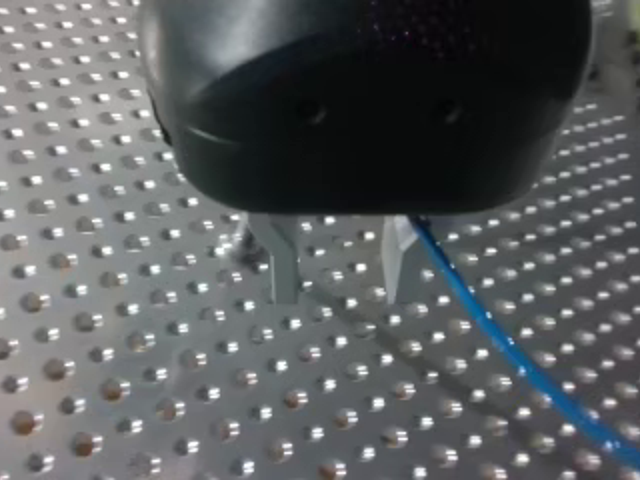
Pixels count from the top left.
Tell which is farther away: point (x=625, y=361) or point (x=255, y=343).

Point (x=625, y=361).

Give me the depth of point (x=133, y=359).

Roughly 21.4 cm.

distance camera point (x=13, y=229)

Roughly 23.2 cm.

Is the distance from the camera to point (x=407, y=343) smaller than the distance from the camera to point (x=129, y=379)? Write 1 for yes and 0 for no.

0

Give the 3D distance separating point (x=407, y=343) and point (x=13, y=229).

Roughly 16.4 cm.

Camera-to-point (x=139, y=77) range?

Roughly 30.4 cm.

